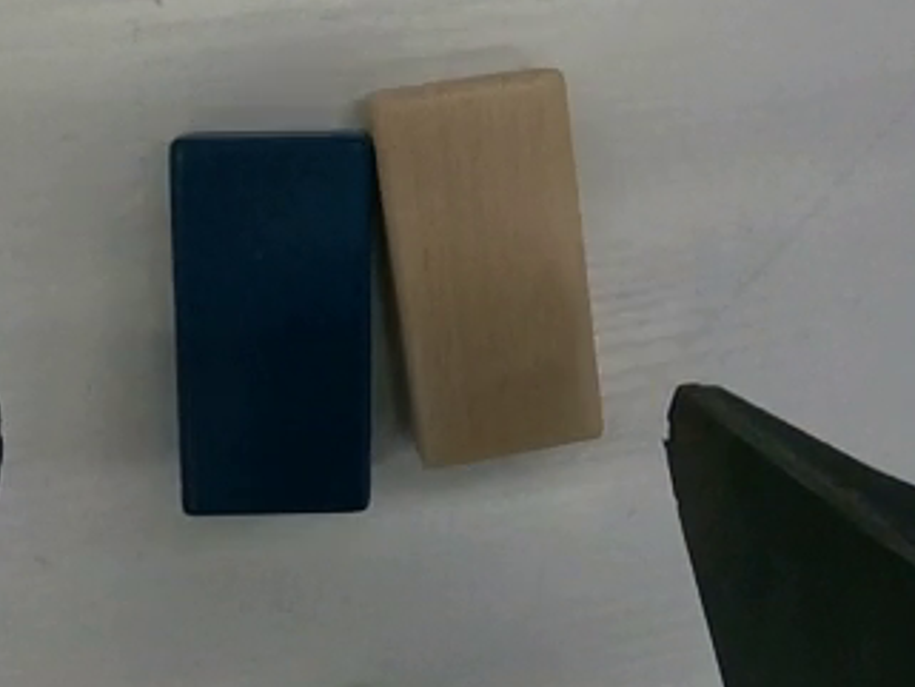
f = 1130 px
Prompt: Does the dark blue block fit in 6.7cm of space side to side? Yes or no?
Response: Yes

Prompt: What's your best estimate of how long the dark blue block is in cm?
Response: About 5.8cm

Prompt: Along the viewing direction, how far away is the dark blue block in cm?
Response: About 16.5cm

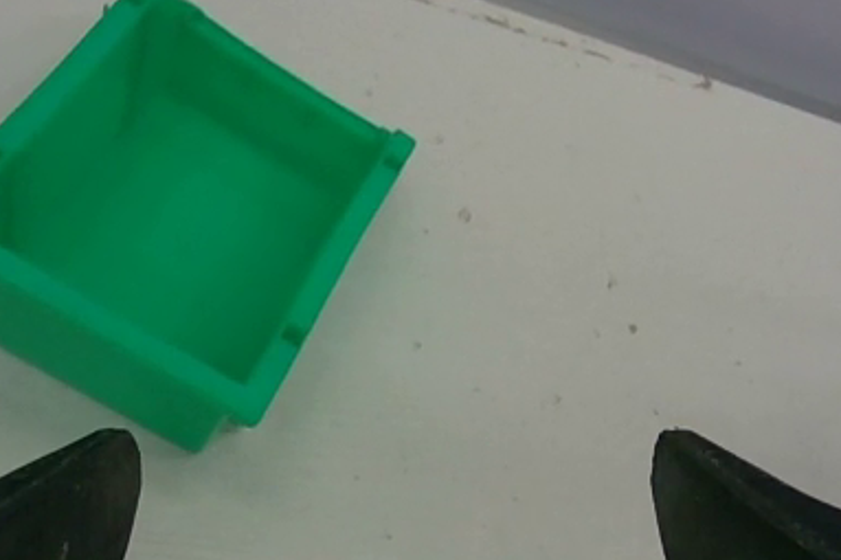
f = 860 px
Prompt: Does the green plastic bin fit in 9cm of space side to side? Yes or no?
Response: No

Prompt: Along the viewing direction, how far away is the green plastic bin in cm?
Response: About 37.3cm

